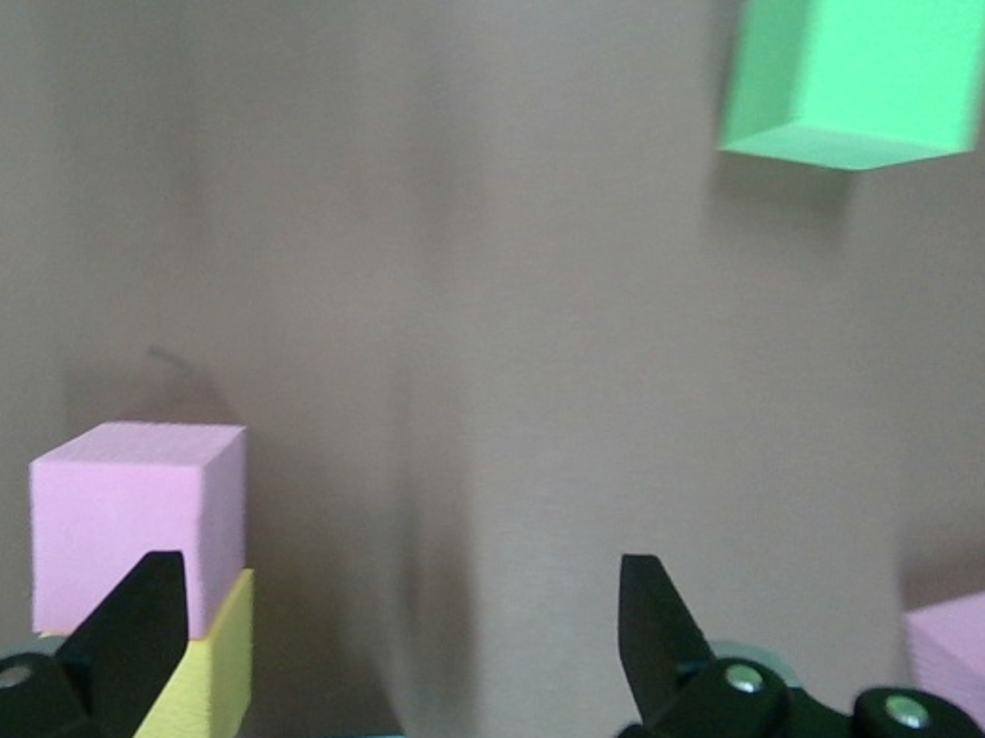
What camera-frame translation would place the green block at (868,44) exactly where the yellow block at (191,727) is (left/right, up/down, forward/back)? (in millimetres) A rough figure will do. left 228 mm / down 233 mm / forward 14 mm
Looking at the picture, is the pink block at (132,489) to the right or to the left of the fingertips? left
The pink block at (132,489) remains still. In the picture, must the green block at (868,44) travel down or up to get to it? down
